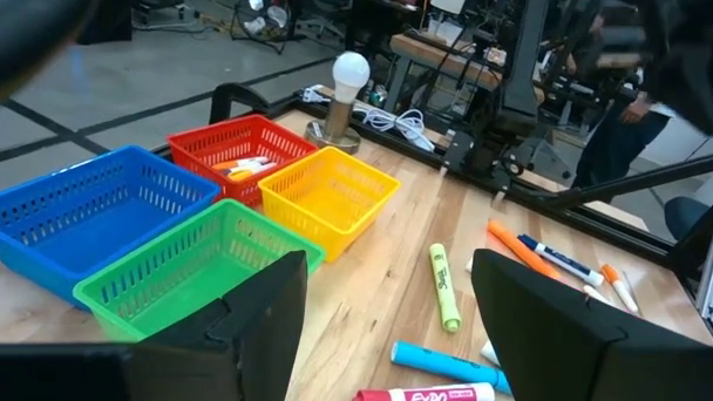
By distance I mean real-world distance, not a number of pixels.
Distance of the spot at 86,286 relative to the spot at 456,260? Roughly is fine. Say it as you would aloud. Three hundred eighty-two millimetres.
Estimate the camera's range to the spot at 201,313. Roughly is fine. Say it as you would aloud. Sixty-seven millimetres.
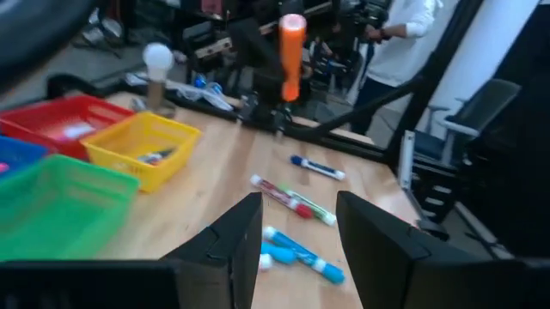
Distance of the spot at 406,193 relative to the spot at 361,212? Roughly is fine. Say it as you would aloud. Six hundred nineteen millimetres.
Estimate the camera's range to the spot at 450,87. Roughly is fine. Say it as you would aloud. Three thousand three hundred ninety-one millimetres.
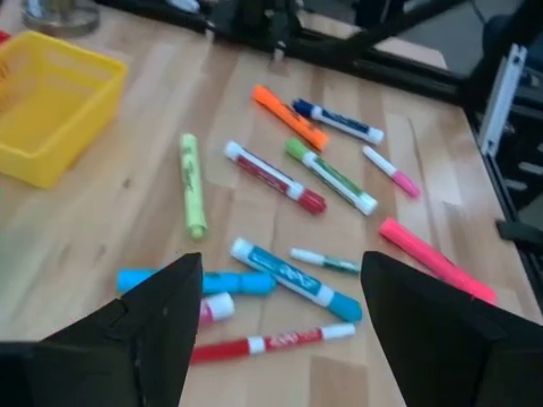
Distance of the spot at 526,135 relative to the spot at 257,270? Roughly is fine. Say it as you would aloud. Five hundred forty-five millimetres.
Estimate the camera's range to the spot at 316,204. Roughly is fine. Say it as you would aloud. Three hundred sixty-six millimetres.
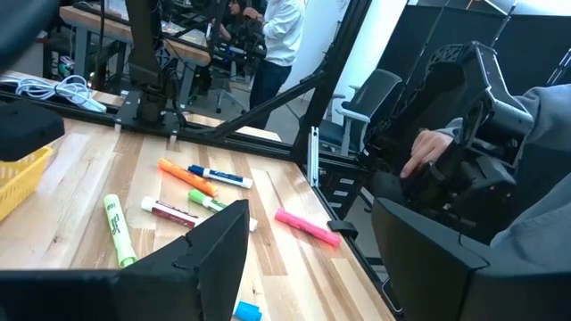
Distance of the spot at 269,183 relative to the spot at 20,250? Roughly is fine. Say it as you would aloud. Four hundred one millimetres.
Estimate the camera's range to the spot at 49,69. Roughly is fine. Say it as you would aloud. Two thousand one hundred thirty-four millimetres.
